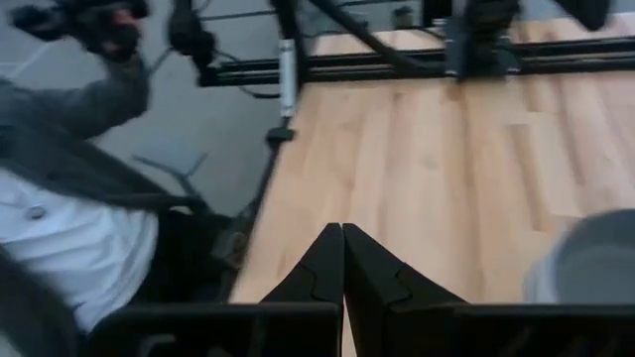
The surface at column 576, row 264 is 7.6 centimetres above the table.
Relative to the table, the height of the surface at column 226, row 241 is 5.4 centimetres.
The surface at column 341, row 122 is 0.0 centimetres above the table.
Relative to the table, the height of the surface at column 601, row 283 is 6.2 centimetres.
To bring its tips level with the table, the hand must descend 34.7 centimetres.
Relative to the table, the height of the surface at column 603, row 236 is 10.0 centimetres.
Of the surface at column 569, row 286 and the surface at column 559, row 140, the surface at column 569, row 286 is higher.
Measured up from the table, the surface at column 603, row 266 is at 7.0 centimetres.
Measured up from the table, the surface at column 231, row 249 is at 4.7 centimetres.
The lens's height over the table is 44.6 centimetres.
